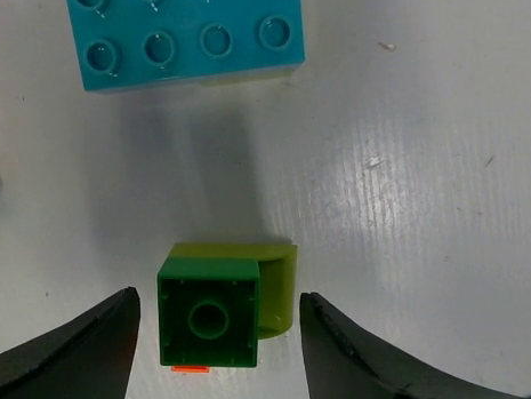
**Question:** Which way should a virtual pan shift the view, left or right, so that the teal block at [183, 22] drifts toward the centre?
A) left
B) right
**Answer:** A

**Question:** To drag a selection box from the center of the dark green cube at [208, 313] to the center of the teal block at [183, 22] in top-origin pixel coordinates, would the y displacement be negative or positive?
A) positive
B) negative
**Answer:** B

